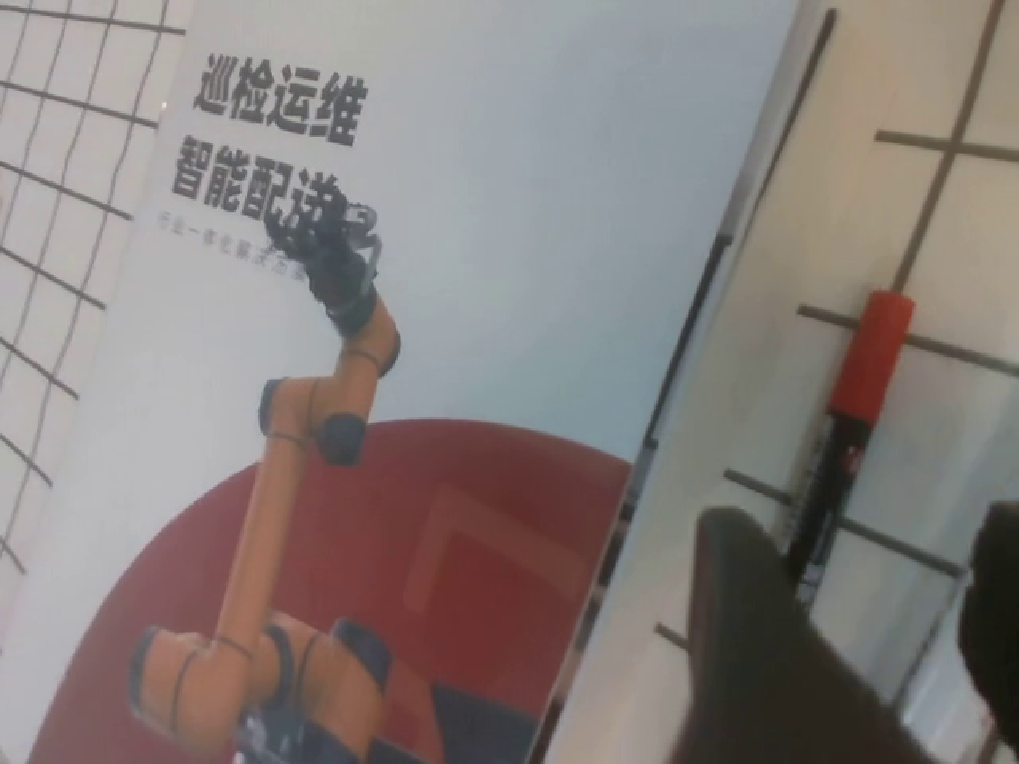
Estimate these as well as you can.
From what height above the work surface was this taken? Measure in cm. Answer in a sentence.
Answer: It's 20.4 centimeters up.
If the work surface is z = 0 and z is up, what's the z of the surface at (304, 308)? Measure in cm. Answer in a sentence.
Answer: It's 4.1 centimeters up.
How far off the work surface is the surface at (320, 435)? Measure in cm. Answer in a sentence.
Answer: It's 4.1 centimeters up.
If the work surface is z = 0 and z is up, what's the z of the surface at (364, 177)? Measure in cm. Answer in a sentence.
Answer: It's 4.0 centimeters up.
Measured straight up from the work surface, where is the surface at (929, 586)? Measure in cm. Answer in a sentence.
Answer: It's 0.0 centimeters up.
